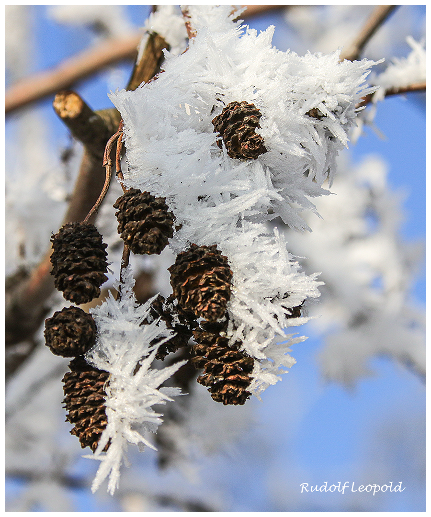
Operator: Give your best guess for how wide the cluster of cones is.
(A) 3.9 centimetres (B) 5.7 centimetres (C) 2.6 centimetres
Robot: (A)
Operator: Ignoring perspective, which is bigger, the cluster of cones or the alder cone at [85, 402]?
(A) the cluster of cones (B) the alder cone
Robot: (A)
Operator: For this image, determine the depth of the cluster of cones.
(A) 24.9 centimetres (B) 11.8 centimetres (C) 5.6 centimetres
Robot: (B)
